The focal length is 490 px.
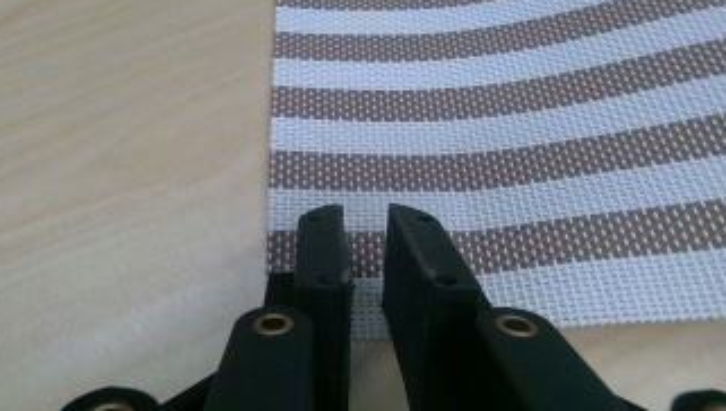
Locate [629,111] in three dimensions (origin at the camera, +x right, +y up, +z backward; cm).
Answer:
(6.8, 2.4, -13.2)

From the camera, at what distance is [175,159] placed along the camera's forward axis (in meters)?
0.126

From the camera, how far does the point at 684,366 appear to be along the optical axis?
112 mm

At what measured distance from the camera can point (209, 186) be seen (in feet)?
0.403

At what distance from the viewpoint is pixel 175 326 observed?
0.105m

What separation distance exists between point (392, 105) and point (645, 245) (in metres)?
0.068

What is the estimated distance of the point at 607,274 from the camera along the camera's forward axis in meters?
0.112

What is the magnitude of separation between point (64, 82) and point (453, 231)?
11.8cm

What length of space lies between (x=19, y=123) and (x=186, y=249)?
0.064m

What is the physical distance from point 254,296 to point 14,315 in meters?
0.054

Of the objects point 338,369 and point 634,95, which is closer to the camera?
point 338,369

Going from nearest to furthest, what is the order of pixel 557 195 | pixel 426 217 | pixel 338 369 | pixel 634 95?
pixel 338 369
pixel 426 217
pixel 557 195
pixel 634 95

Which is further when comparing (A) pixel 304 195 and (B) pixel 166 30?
(B) pixel 166 30

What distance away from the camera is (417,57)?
15.1 cm

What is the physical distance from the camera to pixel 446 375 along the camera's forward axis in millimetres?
73

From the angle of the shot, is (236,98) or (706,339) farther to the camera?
(236,98)

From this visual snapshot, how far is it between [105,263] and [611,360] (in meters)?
0.117

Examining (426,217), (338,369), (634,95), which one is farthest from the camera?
(634,95)

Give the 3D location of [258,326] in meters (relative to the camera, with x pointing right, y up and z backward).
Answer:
(-0.014, -0.016, -0.065)

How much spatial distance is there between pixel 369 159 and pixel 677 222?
6.9cm

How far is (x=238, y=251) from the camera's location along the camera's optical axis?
0.115 meters

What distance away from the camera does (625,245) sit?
0.108 metres

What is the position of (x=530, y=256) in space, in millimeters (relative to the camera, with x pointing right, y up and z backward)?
(34, -11, -104)
